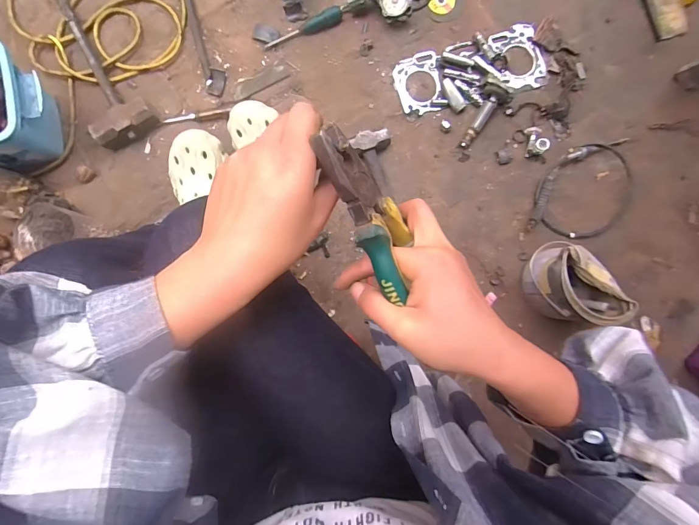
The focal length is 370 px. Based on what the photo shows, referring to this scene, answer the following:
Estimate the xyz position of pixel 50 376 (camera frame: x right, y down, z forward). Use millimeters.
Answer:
(-160, 61, 196)

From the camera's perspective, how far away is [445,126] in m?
0.776

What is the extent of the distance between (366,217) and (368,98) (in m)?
0.625

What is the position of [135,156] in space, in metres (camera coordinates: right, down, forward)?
(-0.456, -0.225, 0.780)

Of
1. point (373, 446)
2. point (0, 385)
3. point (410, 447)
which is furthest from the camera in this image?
point (373, 446)

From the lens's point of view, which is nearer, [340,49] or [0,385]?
[0,385]

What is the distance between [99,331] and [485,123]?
793mm

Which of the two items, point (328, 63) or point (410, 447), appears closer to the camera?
point (410, 447)

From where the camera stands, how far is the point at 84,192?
0.776 m

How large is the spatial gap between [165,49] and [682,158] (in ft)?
3.590

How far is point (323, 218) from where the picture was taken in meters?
0.266

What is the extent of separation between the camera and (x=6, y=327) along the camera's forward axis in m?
0.212

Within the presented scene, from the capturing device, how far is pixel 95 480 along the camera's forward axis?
0.209 m

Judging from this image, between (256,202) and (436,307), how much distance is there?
0.452ft

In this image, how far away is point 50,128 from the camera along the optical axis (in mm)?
707

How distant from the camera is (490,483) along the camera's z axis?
272 mm

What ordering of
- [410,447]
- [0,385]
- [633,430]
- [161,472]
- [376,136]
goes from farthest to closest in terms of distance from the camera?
[376,136]
[410,447]
[633,430]
[161,472]
[0,385]

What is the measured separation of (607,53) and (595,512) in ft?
2.972

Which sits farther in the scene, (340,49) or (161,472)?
(340,49)

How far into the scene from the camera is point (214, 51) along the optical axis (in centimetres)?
77.7

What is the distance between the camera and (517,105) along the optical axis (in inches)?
30.28

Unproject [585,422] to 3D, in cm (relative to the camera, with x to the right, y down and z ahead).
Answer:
(16.8, 11.4, 26.0)

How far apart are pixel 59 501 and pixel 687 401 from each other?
43.0 centimetres
